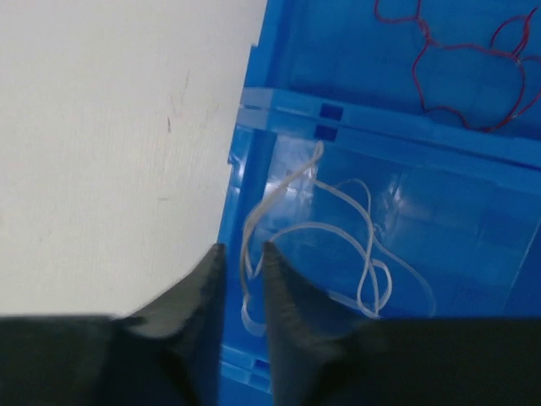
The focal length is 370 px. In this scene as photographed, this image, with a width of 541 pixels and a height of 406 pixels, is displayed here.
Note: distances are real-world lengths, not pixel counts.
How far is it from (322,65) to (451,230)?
0.537ft

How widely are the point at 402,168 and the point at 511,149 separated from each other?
11.6cm

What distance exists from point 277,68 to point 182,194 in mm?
147

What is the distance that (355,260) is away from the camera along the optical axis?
12.19 inches

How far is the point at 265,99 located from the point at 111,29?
0.210 metres

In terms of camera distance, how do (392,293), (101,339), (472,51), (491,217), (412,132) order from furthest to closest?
(392,293), (491,217), (472,51), (412,132), (101,339)

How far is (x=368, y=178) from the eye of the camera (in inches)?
11.65

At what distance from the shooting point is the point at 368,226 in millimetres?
302

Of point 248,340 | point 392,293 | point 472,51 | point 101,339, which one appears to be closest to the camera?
point 101,339

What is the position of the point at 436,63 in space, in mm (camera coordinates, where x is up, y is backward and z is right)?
(101, -271, 119)

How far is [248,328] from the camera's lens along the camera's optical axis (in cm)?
24.1

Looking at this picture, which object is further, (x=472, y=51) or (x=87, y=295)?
(x=87, y=295)

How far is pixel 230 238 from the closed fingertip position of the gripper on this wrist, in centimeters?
12.4

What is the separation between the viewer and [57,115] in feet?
1.131

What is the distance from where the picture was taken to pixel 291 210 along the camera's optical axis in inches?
12.27

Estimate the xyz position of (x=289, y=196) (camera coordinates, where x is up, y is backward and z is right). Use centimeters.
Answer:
(0.6, -31.0, 1.5)

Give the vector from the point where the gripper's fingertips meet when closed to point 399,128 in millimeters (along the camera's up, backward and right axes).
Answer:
(54, -33, 75)

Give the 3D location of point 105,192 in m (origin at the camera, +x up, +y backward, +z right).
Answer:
(0.011, -0.350, -0.165)

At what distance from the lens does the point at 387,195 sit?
0.971 feet

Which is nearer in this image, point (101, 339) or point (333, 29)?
point (101, 339)

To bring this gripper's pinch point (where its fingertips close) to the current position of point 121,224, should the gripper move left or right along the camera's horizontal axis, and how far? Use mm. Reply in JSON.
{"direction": "left", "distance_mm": 137}

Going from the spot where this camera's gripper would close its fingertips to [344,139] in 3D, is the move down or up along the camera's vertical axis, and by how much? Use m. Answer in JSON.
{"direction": "up", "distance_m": 0.050}

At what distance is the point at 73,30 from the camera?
1.067 feet

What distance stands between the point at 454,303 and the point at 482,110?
0.150m

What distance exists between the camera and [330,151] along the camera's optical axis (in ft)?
0.974

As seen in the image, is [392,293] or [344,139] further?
[392,293]

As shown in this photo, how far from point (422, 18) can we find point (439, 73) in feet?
0.135
